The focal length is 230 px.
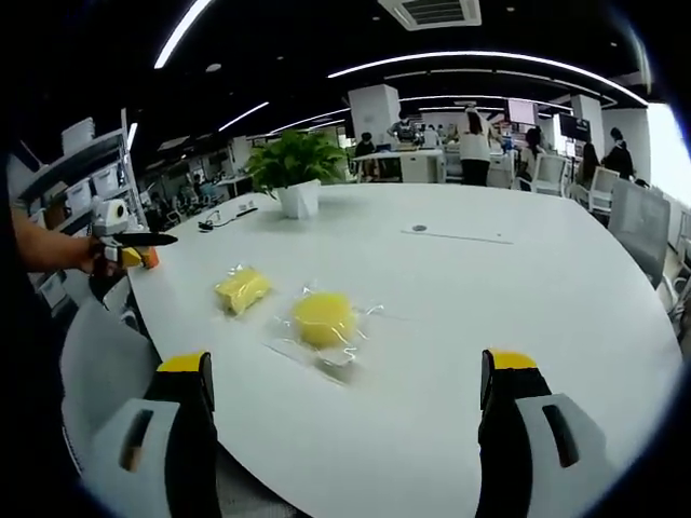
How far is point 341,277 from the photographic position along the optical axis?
0.428 m

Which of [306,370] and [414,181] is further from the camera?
[414,181]

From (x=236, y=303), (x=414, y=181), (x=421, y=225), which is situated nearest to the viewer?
(x=236, y=303)

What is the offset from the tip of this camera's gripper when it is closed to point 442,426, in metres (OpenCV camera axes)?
(0.081, 0.112, 0.032)

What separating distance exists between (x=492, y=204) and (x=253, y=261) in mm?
789

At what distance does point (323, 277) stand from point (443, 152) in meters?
3.119

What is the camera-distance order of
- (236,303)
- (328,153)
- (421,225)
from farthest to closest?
(328,153)
(421,225)
(236,303)

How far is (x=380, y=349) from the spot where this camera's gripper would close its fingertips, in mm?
158

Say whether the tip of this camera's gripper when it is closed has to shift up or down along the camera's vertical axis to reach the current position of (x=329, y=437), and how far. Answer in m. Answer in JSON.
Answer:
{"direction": "down", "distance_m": 0.126}

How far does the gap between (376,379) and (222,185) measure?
6.394 meters

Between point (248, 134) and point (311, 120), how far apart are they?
6.017ft

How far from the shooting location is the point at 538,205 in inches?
24.34

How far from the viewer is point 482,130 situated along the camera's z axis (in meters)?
1.897

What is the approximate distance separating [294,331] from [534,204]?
89.9 cm

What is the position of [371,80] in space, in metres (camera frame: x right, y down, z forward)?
(0.596, -4.216, 4.297)

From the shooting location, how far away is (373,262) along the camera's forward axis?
18.11 inches

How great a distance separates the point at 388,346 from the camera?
0.269 m

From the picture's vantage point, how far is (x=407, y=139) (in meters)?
3.812

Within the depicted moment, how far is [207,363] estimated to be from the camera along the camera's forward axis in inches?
3.54

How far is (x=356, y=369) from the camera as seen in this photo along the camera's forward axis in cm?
24.6

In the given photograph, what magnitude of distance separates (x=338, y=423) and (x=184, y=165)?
6.884 m

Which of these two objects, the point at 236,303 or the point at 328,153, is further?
the point at 328,153

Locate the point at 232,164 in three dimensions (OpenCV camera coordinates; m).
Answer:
(-3.143, -2.471, 5.328)

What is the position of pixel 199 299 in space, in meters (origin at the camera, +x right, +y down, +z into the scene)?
(-0.335, 0.102, 0.429)

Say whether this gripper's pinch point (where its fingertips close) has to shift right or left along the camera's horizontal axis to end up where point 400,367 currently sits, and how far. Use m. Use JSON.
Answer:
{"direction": "right", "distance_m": 0.050}

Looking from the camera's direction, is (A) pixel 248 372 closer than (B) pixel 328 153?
Yes

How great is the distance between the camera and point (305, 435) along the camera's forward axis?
6.84 inches
